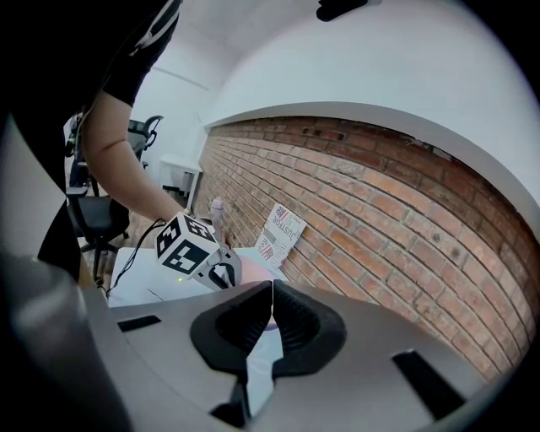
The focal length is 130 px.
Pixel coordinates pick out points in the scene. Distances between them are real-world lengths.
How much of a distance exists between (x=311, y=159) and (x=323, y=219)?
0.283 meters

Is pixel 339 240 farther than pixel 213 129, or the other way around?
pixel 213 129

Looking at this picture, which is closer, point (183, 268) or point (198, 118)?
point (183, 268)

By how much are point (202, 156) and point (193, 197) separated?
77.7cm

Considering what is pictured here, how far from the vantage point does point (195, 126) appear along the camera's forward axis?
2011 millimetres

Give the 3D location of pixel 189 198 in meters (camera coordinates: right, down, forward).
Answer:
(-1.422, -0.303, 1.960)

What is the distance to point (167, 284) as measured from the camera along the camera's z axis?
28.2 cm

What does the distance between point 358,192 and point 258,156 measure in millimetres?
676

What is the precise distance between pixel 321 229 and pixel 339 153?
31.8 centimetres

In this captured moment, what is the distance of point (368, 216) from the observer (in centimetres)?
37.0

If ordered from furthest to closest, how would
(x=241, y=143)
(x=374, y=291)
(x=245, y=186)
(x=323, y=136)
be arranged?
(x=241, y=143) > (x=245, y=186) > (x=323, y=136) > (x=374, y=291)

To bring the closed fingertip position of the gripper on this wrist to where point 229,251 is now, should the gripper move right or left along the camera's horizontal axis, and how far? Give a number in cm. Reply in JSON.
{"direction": "left", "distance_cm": 7.7}

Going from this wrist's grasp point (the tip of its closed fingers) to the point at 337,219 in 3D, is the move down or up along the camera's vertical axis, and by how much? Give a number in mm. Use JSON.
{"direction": "up", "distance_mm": 40}

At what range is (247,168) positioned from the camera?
0.910 meters

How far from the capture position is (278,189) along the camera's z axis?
0.668m

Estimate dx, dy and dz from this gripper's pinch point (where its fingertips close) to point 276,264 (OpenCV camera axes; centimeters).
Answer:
(2.4, 17.2, 47.1)

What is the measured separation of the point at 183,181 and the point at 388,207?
3.067 metres

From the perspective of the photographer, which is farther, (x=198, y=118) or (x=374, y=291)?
(x=198, y=118)

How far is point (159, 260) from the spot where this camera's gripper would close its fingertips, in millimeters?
143

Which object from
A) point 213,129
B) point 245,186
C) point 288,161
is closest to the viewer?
point 288,161

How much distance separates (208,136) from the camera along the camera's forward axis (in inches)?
82.82

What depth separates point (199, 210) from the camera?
171.0 centimetres

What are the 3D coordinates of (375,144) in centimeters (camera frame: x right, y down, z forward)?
(37.2, -26.1, 35.6)

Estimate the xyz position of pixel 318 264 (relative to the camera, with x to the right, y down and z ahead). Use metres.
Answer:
(0.181, 0.190, 0.474)

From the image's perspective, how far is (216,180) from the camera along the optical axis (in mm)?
1353

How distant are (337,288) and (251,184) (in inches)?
29.58

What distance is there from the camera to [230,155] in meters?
1.170
